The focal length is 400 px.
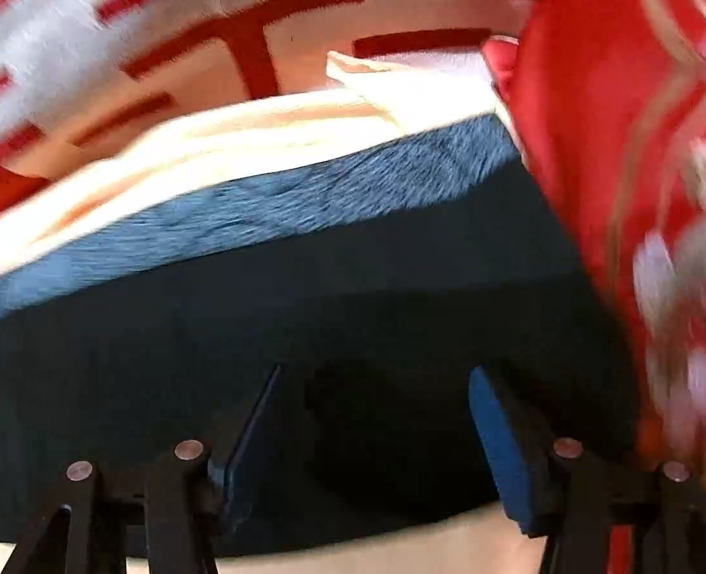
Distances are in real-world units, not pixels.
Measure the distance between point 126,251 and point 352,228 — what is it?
10.8 cm

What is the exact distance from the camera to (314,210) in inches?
6.07

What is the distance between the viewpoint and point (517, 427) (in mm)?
84

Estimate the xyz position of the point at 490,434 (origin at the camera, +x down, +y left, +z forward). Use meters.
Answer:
(0.039, -0.036, 0.095)

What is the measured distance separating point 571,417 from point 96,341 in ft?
0.663

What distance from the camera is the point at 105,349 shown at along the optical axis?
0.156 metres

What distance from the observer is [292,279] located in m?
0.150

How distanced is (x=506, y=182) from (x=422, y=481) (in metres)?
0.119

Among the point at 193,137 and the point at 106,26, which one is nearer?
the point at 106,26

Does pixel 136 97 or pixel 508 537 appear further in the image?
pixel 136 97

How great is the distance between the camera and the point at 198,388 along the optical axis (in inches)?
5.68

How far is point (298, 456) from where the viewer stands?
0.437ft

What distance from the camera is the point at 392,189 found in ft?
0.499

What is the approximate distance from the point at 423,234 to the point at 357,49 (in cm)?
10.1

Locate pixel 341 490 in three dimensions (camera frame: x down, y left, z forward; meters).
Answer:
(0.073, 0.005, 0.129)

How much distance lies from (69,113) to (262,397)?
0.176 meters

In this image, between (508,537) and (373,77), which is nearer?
(508,537)

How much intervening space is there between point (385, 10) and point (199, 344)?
0.543 feet

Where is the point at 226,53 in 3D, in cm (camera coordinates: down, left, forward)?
(-10.7, 6.0, 15.3)

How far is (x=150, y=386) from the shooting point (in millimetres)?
148

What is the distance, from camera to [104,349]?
156mm
